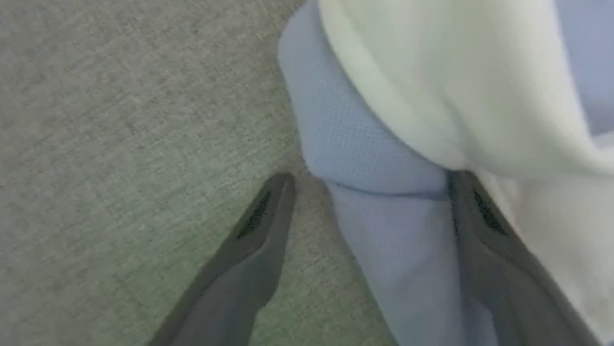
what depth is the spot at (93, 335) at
That's 0.112 m.

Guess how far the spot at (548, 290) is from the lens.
That's 0.065 m.

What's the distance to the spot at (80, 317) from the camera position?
Roughly 0.112 m.

